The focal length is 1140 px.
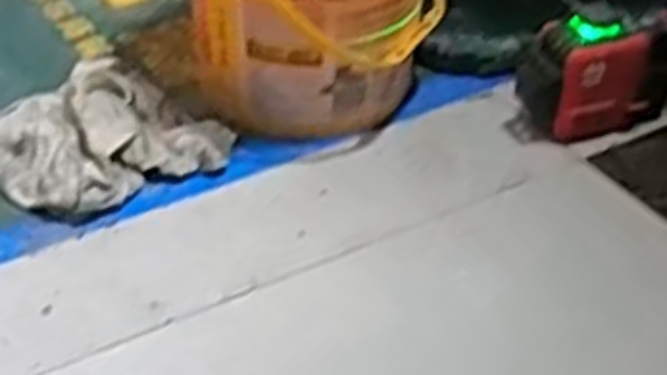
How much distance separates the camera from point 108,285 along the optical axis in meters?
0.907

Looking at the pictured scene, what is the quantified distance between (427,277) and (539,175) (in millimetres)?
174

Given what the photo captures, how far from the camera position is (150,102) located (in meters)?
1.088

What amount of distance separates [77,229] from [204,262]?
118mm

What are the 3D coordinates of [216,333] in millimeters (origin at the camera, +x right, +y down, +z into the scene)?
(-91, 112, 881)

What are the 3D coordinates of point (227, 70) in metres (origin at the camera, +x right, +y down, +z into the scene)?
(-0.100, -0.110, 1.068)

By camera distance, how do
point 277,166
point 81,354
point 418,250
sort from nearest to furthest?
point 81,354 → point 418,250 → point 277,166

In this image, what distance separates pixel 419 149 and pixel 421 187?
2.60 inches

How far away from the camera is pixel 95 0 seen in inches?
50.15

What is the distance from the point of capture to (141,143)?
100.4 cm

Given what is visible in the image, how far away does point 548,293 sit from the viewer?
90.2cm

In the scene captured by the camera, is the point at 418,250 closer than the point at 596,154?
Yes

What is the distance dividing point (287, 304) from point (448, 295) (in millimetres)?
128

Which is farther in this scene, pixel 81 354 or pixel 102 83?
pixel 102 83

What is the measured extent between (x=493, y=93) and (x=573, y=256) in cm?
25.8

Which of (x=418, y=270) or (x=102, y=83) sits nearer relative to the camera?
(x=418, y=270)

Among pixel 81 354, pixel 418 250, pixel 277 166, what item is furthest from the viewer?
pixel 277 166

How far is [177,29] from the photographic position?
3.993 feet

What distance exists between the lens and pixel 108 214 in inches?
38.25

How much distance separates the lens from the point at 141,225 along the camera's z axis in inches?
38.26

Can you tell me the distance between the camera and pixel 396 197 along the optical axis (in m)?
0.996

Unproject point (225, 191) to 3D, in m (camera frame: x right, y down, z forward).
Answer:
(-0.096, 0.003, 1.014)

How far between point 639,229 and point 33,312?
0.495 meters
